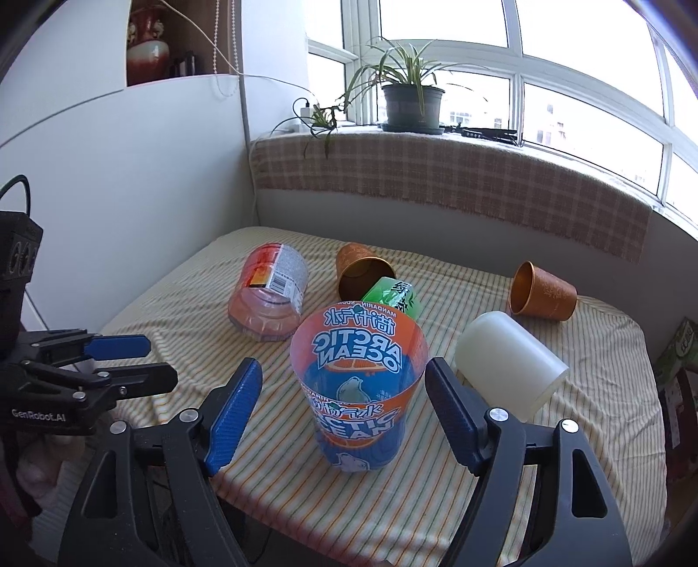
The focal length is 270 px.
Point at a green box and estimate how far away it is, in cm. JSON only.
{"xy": [396, 294], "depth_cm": 26.5}
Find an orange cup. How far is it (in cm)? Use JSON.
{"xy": [539, 294], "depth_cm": 26.1}
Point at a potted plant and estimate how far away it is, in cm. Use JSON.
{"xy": [413, 103], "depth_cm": 45.6}
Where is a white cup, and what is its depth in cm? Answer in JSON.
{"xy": [502, 361], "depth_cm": 18.0}
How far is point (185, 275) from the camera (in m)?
0.43
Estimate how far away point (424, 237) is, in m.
0.52
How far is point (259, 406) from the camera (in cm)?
22.5
